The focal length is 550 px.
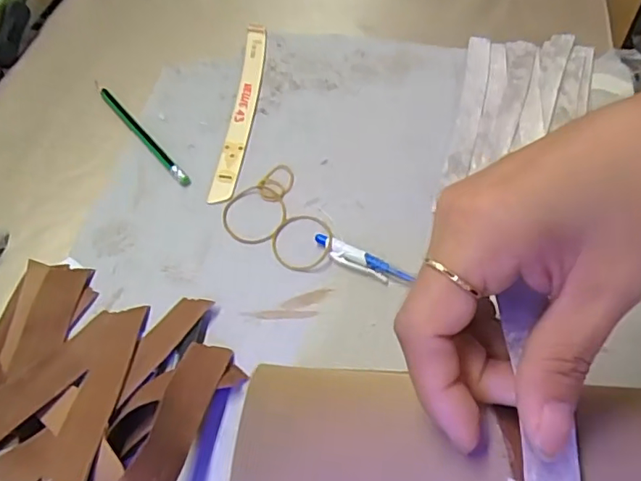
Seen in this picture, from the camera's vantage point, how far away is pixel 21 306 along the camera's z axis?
0.346 m

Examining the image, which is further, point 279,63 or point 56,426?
point 279,63

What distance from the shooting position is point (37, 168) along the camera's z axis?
427mm

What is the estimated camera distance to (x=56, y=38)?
50.4 centimetres

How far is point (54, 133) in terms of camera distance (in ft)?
1.460

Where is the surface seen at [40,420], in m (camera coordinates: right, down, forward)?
(-0.156, 0.100, 0.304)

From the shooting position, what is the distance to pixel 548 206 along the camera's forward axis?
15.9 centimetres

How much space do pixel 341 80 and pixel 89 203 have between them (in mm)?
228

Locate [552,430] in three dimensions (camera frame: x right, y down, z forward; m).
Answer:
(0.069, 0.056, 0.162)

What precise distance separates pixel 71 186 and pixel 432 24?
0.359 m

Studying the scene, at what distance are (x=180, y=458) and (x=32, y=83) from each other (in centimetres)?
36.4

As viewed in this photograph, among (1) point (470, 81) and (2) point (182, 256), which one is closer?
(2) point (182, 256)

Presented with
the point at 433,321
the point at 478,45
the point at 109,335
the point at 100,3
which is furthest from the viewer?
the point at 100,3

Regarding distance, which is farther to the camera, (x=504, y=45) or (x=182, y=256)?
(x=504, y=45)

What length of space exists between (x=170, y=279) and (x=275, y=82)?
0.201 meters

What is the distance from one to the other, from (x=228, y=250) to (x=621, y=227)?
265 millimetres

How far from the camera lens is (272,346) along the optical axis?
0.339 metres

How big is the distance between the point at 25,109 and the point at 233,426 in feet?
1.078

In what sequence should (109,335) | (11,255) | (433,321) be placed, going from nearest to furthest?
1. (433,321)
2. (109,335)
3. (11,255)

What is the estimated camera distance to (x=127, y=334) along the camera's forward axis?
0.344m

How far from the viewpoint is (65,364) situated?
0.328 m

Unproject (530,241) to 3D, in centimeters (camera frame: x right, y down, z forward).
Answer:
(6.1, 0.0, 15.8)

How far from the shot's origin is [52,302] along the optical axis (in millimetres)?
351
